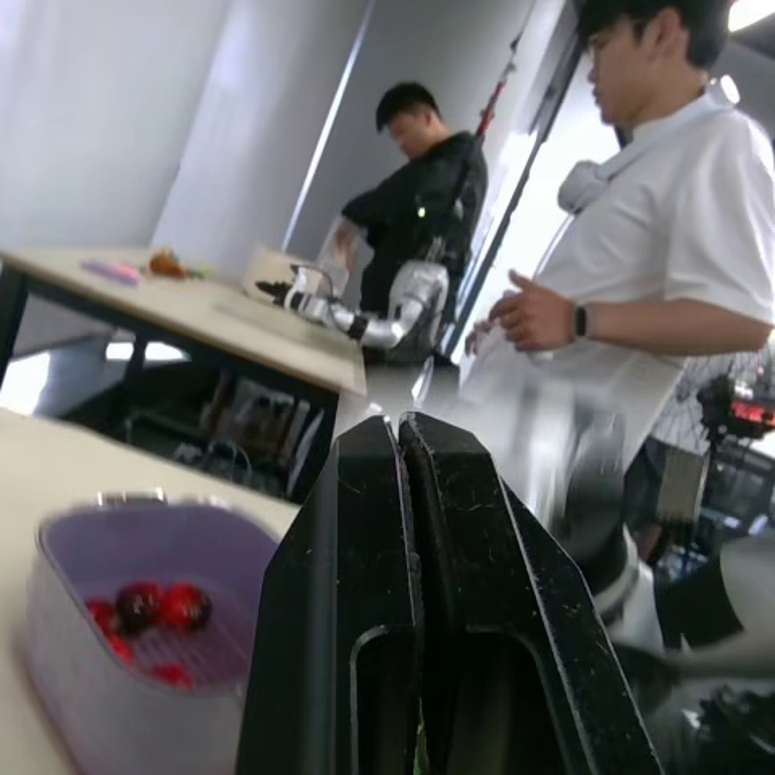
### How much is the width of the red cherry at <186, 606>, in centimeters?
3.1 cm wide.

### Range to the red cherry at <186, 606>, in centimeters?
About 38.8 cm from the camera.

